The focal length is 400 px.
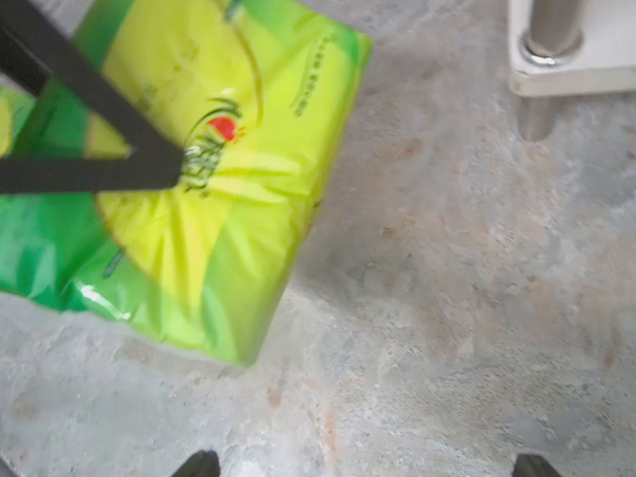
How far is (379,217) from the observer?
0.275 meters

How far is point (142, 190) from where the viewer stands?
0.151 metres

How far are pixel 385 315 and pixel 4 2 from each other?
0.694 ft

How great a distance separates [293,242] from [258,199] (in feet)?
0.064

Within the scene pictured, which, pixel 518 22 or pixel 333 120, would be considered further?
pixel 518 22

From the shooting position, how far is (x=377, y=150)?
0.294 metres

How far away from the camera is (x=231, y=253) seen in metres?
0.147

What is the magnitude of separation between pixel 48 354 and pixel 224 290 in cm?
27.9

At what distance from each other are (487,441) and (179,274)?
0.176 metres

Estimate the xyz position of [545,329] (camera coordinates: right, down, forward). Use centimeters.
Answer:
(12.9, 4.8, 21.2)

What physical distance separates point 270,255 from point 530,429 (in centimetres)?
16.6

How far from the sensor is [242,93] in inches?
6.34

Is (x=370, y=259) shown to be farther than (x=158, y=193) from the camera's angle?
Yes

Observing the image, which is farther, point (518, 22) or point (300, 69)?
point (518, 22)

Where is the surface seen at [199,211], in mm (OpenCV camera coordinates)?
(-42, -9, 153)

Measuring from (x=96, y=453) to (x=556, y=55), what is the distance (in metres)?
0.371

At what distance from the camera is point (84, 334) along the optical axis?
339 millimetres

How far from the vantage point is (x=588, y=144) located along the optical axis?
0.775ft

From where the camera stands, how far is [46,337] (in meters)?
0.354

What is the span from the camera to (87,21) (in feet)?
0.588

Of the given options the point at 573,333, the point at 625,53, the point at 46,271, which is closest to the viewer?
the point at 46,271

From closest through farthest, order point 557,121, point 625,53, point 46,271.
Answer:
point 46,271, point 625,53, point 557,121

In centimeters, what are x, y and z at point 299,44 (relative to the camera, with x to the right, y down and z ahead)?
(-0.7, -7.2, 16.2)
